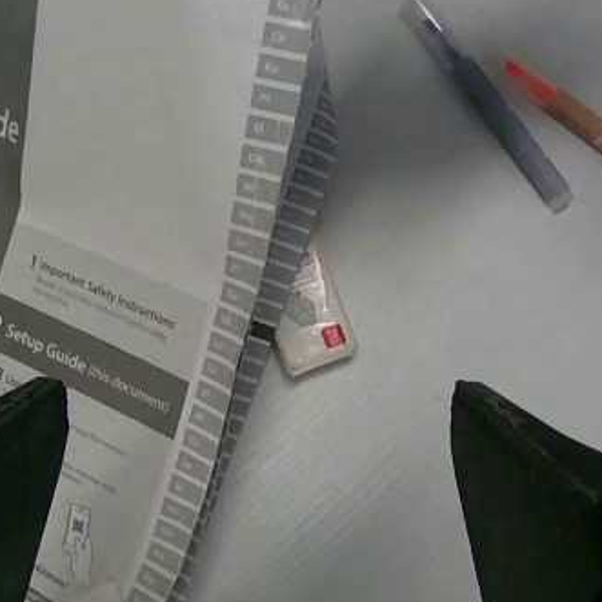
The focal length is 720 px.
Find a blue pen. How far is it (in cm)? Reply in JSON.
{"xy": [519, 144], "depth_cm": 32.4}
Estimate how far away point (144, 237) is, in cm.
22.2
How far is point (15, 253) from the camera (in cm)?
25.5
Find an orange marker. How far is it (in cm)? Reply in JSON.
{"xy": [562, 108], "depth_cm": 33.1}
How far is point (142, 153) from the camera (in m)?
0.212
